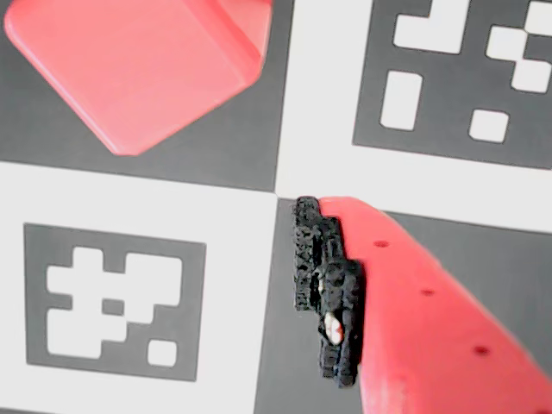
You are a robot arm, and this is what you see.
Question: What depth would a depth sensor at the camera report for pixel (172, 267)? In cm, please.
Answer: 9.9 cm

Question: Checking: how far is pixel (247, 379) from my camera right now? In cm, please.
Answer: 11.0 cm

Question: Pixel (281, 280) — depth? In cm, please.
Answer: 9.9 cm

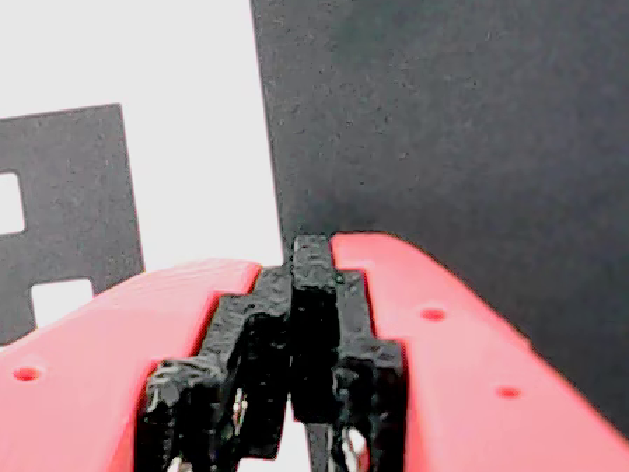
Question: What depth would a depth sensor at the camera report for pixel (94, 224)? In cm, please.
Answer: 7.6 cm

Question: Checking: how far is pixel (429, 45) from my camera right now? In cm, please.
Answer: 7.5 cm

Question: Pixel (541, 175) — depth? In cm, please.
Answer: 7.5 cm

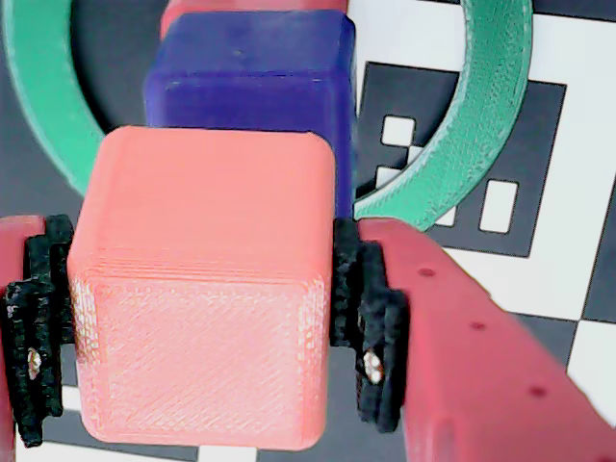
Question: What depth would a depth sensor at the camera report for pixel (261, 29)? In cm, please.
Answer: 8.4 cm

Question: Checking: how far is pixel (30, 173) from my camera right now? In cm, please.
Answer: 11.6 cm

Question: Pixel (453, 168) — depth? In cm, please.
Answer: 10.9 cm

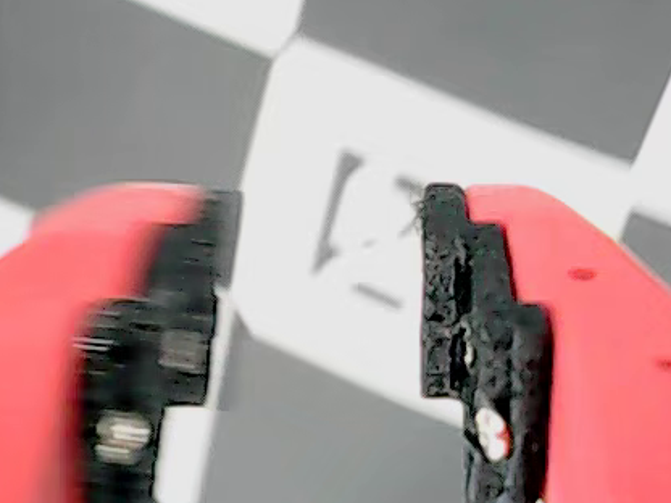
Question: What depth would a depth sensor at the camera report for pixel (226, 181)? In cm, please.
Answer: 23.6 cm

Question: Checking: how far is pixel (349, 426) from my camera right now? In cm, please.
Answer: 25.7 cm

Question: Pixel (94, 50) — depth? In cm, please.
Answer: 23.3 cm

